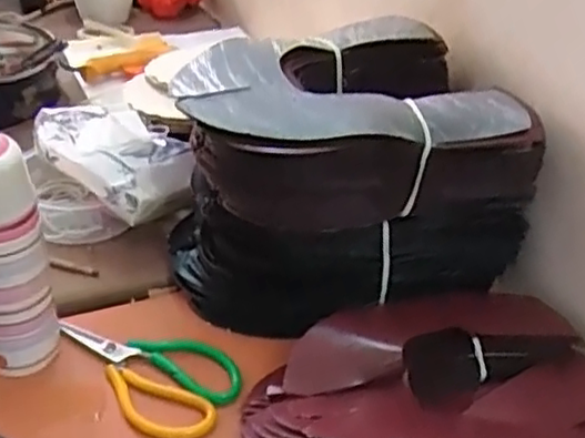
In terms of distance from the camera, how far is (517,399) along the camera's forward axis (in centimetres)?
57.8

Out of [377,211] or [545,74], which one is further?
[545,74]

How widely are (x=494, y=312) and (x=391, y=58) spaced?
0.25 meters

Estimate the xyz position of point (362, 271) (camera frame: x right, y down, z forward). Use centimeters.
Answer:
(6.2, 4.6, 64.2)

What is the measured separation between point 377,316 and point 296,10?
0.83m

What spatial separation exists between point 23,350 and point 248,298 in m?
0.20

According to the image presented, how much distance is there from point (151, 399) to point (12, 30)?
2.207 feet

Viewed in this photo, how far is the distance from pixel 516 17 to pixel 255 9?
0.64 metres

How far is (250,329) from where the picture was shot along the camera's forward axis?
666 millimetres

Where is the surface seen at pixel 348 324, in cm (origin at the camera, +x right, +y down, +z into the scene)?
(4.5, 8.6, 59.3)

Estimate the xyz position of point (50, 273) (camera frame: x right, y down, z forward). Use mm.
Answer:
(-238, 54, 703)

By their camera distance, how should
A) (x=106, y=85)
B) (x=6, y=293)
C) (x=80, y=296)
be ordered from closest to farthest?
(x=6, y=293) → (x=80, y=296) → (x=106, y=85)

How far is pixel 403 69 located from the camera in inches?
26.73

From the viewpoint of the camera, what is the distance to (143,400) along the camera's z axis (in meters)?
0.60

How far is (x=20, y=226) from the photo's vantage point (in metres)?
0.53

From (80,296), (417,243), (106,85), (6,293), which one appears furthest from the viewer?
(106,85)

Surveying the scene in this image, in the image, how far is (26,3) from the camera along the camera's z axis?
3.782 feet

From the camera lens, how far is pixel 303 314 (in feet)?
2.15

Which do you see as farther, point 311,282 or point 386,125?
point 311,282

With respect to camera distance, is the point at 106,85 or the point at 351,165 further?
the point at 106,85

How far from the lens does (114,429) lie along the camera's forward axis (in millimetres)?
583

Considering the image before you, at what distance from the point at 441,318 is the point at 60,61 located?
2.187 feet

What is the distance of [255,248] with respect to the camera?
0.63 meters
